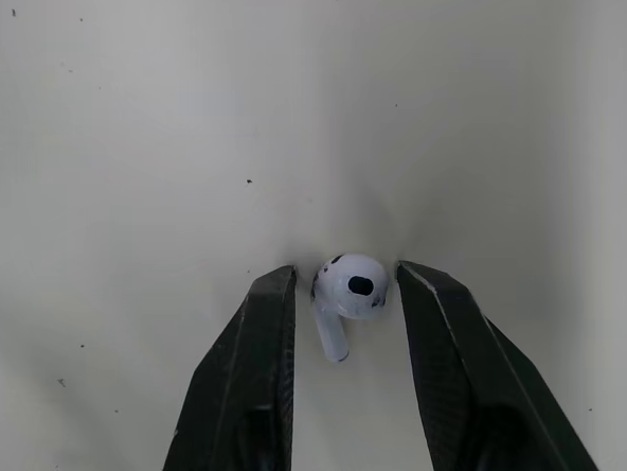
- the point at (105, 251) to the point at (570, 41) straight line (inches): 5
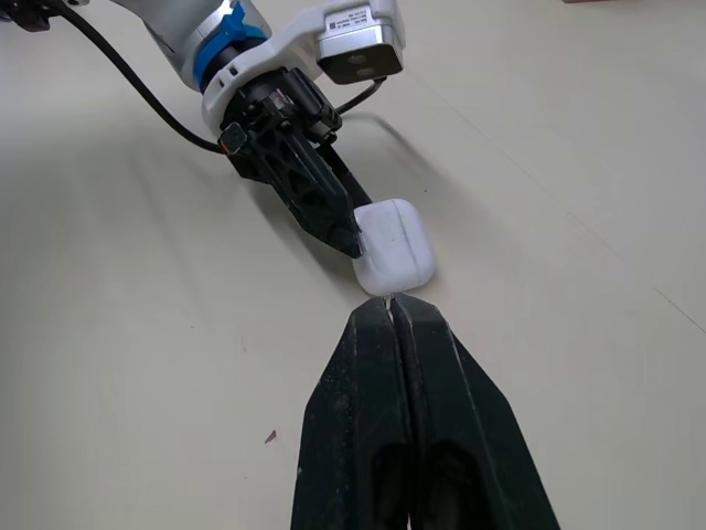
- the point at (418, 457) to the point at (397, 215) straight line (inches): 7
